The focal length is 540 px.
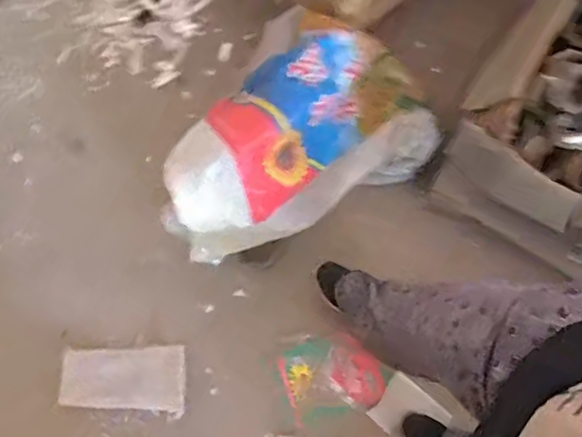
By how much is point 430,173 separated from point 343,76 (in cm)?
32.0

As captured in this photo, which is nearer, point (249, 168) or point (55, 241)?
point (249, 168)

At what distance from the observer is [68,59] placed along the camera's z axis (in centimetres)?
154.0

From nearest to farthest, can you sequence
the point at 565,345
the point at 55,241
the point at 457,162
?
the point at 565,345 → the point at 457,162 → the point at 55,241

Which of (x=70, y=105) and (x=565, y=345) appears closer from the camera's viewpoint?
(x=565, y=345)

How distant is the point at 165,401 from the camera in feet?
4.21

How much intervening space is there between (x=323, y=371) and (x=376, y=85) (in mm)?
684

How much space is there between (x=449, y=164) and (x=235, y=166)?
0.52 m

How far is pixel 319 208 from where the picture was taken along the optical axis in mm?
1205

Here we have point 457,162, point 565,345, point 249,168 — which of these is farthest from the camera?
point 457,162

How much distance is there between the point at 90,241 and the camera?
56.52 inches

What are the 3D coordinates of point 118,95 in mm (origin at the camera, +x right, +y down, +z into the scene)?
(-476, -340, 1485)

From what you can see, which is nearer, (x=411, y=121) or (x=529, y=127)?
(x=529, y=127)

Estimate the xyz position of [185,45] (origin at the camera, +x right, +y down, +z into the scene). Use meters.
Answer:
(-0.293, -0.479, 1.499)

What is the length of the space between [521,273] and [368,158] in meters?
0.47

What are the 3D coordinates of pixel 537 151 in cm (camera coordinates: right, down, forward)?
(49.1, -13.4, 110.0)

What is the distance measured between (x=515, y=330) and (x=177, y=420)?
3.163ft

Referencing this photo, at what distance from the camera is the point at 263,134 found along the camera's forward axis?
3.535ft

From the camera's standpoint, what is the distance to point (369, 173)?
133.4cm

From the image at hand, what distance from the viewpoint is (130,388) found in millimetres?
1285

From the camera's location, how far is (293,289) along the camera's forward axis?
4.350 feet

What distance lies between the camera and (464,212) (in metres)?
1.34

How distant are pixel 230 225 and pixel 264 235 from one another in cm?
8.6
